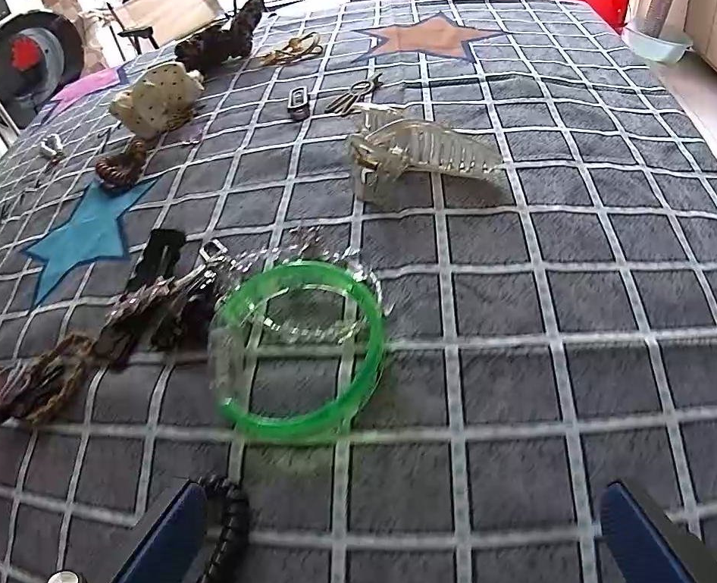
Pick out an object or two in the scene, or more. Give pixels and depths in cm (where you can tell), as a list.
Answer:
- green bangle (302, 355)
- black coiled hair tie (220, 555)
- black clips (160, 295): 21.9 cm

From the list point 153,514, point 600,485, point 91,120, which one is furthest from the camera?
point 91,120

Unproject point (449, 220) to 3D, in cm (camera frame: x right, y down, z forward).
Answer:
(4.5, -3.6, 23.0)

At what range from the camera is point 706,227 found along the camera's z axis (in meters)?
0.202

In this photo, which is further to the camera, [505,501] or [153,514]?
[505,501]

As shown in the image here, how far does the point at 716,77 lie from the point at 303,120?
200.3 cm

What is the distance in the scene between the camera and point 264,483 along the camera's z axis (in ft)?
0.530

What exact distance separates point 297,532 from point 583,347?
133 mm

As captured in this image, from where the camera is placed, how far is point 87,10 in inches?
57.19

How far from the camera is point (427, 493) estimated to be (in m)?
0.149

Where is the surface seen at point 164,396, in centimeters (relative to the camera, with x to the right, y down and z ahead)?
(-8.8, 4.4, 19.3)

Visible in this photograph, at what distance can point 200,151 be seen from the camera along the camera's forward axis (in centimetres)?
32.4

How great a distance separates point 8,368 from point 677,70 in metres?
2.127

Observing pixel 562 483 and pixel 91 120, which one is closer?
pixel 562 483

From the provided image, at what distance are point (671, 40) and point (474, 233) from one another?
79.57 inches

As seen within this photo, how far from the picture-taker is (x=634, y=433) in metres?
0.146

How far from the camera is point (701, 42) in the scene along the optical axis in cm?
134.1

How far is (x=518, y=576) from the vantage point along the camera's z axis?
12.5cm
